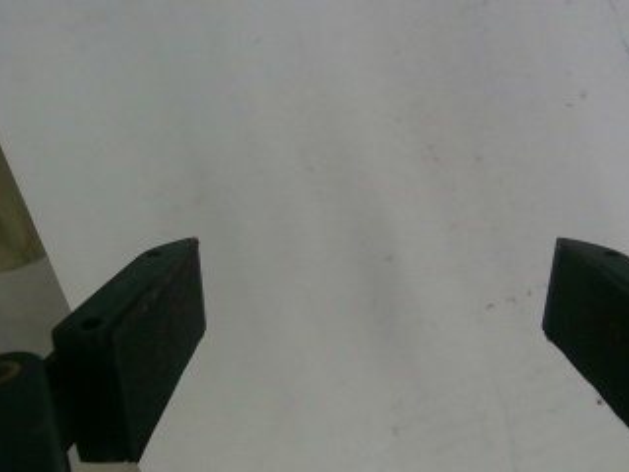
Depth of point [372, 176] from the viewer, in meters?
It's 0.209 meters away.
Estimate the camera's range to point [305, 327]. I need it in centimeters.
About 22.0 centimeters.
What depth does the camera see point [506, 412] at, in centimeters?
Roughly 21.9 centimeters.
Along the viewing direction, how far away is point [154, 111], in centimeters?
Roughly 21.2 centimeters.
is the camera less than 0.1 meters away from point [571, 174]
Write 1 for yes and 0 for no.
0
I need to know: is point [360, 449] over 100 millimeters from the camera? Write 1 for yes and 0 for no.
1
